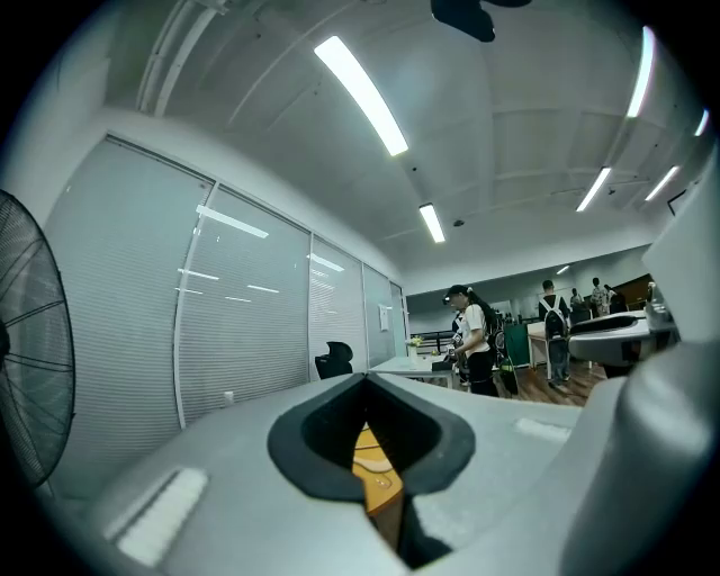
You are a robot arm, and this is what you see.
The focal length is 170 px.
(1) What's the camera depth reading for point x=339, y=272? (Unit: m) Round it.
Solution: Close to 2.2 m.
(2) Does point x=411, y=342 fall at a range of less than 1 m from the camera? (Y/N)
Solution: N
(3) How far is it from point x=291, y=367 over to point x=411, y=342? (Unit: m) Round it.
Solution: Best guess: 1.4 m.
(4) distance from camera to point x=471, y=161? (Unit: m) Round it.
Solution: It's about 2.1 m away.
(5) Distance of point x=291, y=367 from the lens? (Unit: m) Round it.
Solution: Close to 1.3 m.
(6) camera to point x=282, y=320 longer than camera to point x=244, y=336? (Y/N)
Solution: Y
